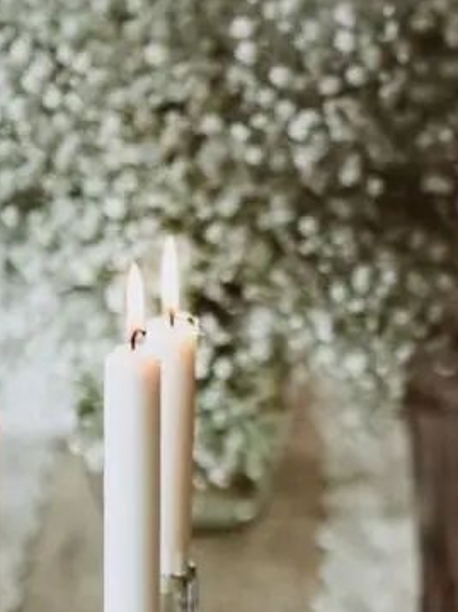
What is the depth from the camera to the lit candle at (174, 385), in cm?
112.8
